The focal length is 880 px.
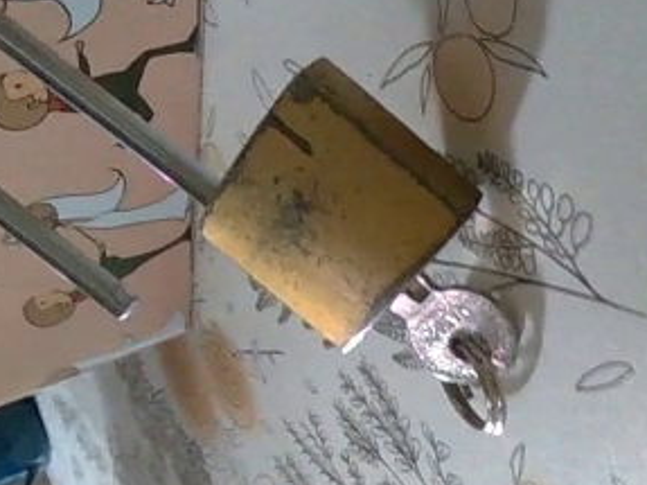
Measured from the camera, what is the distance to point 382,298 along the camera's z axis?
108 mm

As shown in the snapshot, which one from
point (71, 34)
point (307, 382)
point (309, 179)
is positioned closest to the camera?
point (309, 179)

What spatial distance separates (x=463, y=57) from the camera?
10.3 centimetres

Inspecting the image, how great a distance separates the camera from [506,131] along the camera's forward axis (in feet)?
0.328

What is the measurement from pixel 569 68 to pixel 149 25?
0.311ft

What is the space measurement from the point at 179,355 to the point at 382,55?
16.1 cm

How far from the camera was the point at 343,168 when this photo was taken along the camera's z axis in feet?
0.337

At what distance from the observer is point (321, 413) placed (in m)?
0.179

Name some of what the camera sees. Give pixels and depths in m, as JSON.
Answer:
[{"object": "small brass padlock", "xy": [332, 201], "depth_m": 0.105}, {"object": "silver key", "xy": [463, 332], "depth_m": 0.121}]

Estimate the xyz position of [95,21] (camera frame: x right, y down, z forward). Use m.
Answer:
(-0.038, -0.037, 0.157)

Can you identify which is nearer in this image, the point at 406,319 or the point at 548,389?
the point at 548,389

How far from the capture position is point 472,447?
0.131 metres

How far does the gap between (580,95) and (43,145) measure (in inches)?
4.53

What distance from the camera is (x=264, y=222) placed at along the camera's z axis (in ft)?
0.361

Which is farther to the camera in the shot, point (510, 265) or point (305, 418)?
point (305, 418)

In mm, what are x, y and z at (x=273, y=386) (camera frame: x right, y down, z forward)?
(-10, 32, 199)

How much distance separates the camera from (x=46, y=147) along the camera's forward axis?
0.569 feet

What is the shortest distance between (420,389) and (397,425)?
0.048ft
